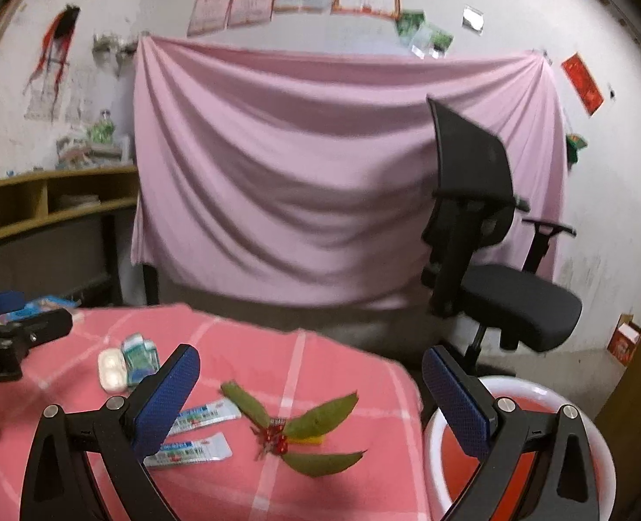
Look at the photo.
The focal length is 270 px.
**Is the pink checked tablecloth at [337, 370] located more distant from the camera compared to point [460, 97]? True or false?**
false

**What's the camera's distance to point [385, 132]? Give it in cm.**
about 84.6 centimetres

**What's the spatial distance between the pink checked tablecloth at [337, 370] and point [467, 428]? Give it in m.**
about 0.192 metres

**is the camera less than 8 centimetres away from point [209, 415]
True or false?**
false

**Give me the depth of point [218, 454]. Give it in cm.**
about 13.4 centimetres

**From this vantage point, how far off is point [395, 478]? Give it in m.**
about 0.134 metres

